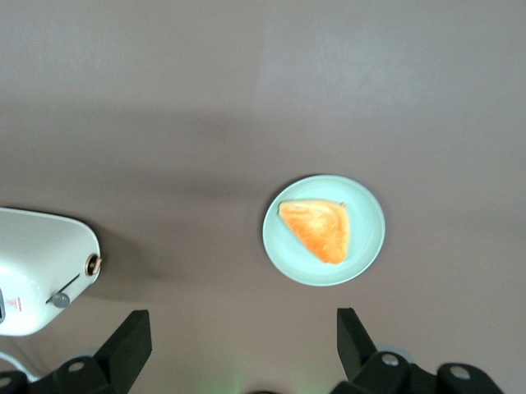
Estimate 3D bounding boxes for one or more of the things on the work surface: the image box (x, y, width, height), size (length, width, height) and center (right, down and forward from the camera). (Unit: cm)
- light green plate: [263, 175, 122, 111]; [20.1, 19.5, 1.7]; [10.4, 6.0, 54.2] cm

